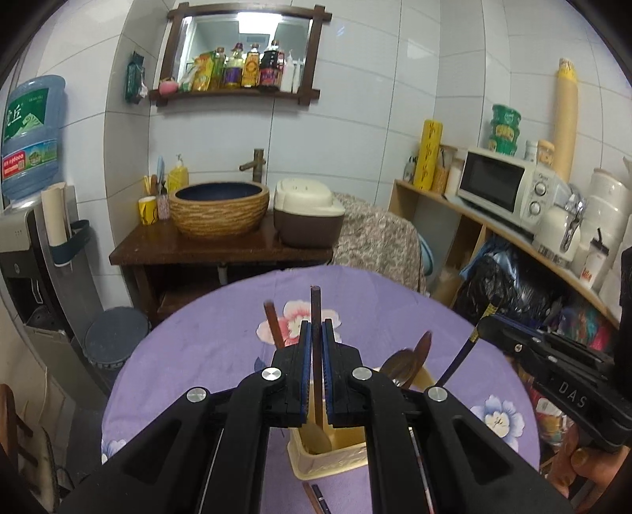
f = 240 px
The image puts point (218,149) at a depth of 941 millimetres.
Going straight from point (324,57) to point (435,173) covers 786 millimetres.
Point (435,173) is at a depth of 1043 millimetres.
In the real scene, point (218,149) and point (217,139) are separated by 46 millimetres, point to point.
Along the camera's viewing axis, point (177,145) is 869 millimetres out.
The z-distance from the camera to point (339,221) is 769 millimetres.
